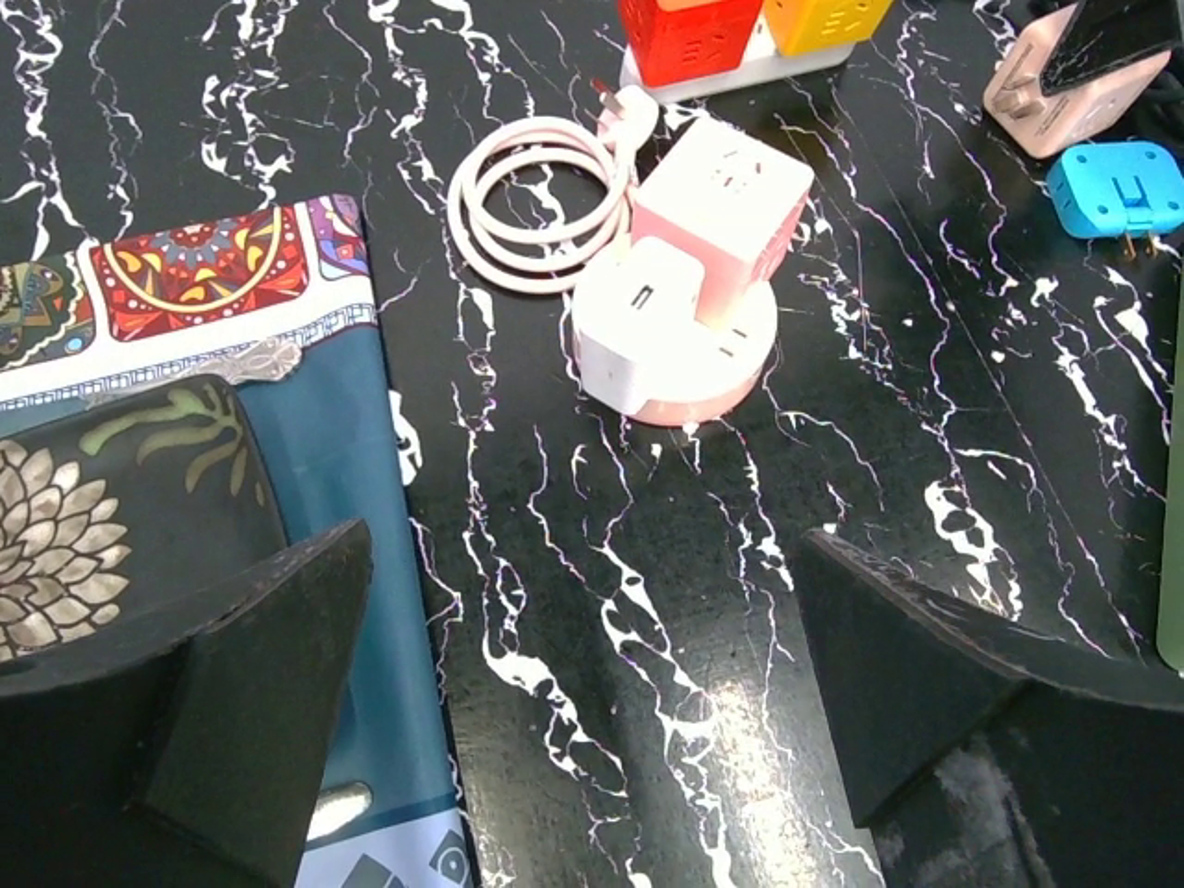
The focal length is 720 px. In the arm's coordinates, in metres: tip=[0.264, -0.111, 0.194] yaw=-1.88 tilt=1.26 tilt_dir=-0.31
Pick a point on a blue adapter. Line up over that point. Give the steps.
Blue adapter: at (1116, 189)
Going straight down, the gripper lands at: (586, 655)
Gap right in the image ≈ 0.291 m
Gap up in the image ≈ 0.248 m
Image right, in the arm's axes = (cos(yaw), sin(yaw)) = (cos(-1.88), sin(-1.88)) = (-0.304, -0.953)
Image up, in the arm's axes = (-sin(yaw), cos(yaw)) = (0.953, -0.304)
Move = gap right × image right + gap up × image up = 0.291 × (-0.304, -0.953) + 0.248 × (0.953, -0.304) = (0.148, -0.353) m
New position = tip + move = (0.264, -0.111) + (0.148, -0.353) = (0.412, -0.464) m
Length of the move = √(0.148² + (-0.353)²) = 0.383 m
Lined up to begin with (within 0.02 m)? 0.383 ≥ 0.02, so no
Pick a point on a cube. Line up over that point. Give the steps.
Cube: at (679, 37)
Going straight down, the gripper lands at: (586, 655)
Gap right in the image ≈ 0.046 m
Gap up in the image ≈ 0.301 m
Image right, in the arm's axes = (cos(yaw), sin(yaw)) = (cos(-1.88), sin(-1.88)) = (-0.304, -0.953)
Image up, in the arm's axes = (-sin(yaw), cos(yaw)) = (0.953, -0.304)
Move = gap right × image right + gap up × image up = 0.046 × (-0.304, -0.953) + 0.301 × (0.953, -0.304) = (0.273, -0.135) m
New position = tip + move = (0.264, -0.111) + (0.273, -0.135) = (0.537, -0.246) m
Length of the move = √(0.273² + (-0.135)²) = 0.305 m
Lined up to begin with (within 0.02 m)? 0.305 ≥ 0.02, so no
